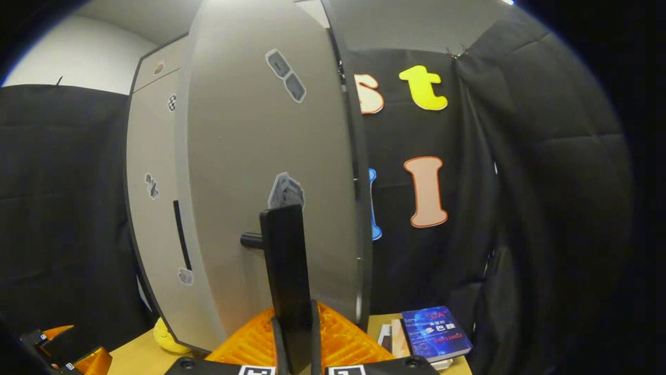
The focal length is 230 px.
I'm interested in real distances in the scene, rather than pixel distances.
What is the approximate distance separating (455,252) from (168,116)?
0.580m

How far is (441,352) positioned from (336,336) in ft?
0.700

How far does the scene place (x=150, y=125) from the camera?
149 mm

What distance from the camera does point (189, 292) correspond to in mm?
158

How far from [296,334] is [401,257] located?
405 millimetres

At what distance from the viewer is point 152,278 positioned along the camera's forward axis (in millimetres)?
170

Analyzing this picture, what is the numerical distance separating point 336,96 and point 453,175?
38.7 centimetres

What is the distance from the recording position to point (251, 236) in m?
0.140

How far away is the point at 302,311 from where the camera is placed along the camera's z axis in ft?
0.398

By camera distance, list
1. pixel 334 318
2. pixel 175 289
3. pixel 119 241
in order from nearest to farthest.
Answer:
1. pixel 334 318
2. pixel 175 289
3. pixel 119 241

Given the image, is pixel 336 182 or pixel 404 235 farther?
pixel 404 235

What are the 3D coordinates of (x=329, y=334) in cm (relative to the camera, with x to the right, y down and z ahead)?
(0.1, 9.0, 9.8)

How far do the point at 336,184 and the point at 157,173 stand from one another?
6.07 inches

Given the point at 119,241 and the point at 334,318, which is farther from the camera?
the point at 119,241

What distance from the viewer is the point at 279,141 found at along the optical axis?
6.30 inches

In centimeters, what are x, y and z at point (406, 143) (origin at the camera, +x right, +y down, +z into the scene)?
(16.4, -11.0, 46.6)

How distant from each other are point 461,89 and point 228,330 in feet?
2.132

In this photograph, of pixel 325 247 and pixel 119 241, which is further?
pixel 119 241

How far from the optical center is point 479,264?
44.2 centimetres

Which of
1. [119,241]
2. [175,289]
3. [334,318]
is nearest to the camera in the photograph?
[334,318]

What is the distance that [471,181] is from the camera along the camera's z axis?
1.456 feet

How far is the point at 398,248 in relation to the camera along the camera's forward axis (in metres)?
0.471

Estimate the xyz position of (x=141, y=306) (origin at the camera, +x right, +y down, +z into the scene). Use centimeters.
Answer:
(-51.8, 36.5, 35.7)
